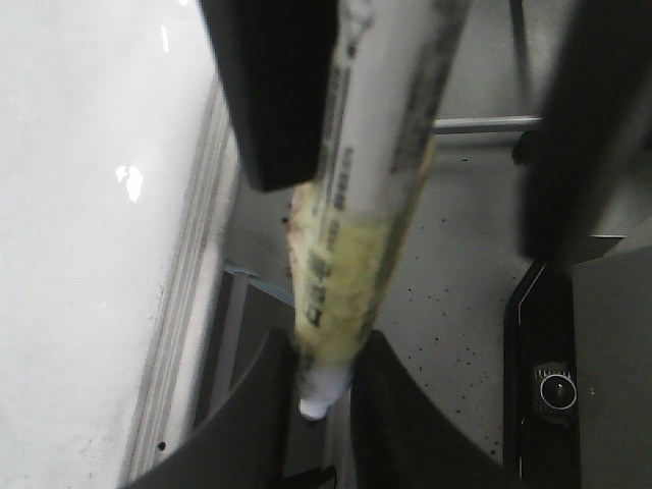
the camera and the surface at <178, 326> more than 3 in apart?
yes

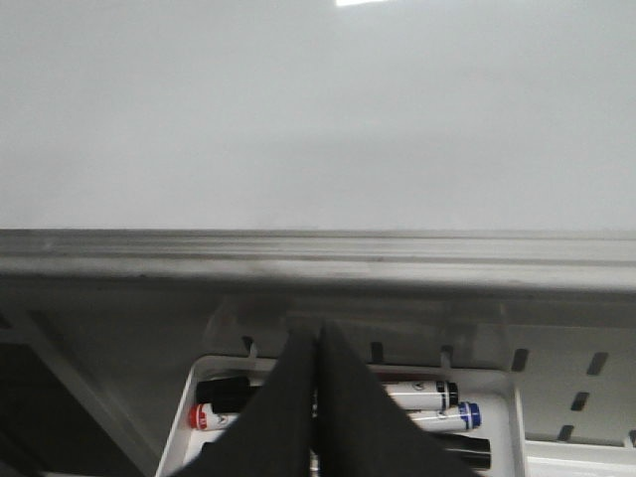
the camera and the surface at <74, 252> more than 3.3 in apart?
yes

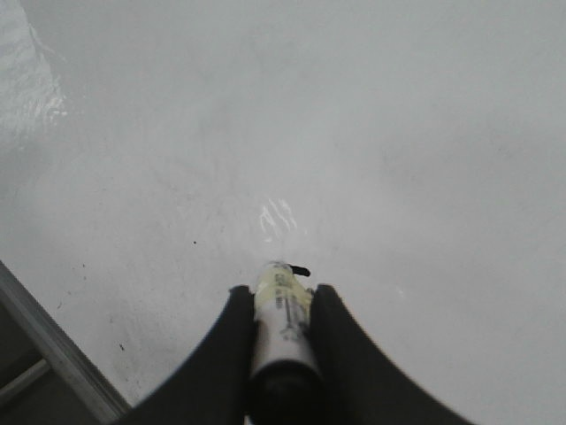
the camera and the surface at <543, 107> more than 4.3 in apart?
yes

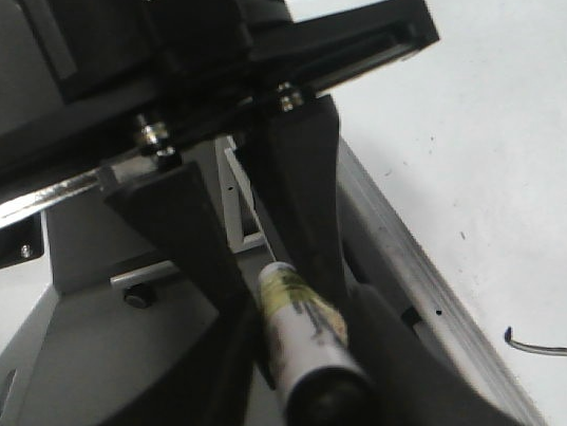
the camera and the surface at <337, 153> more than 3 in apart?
yes

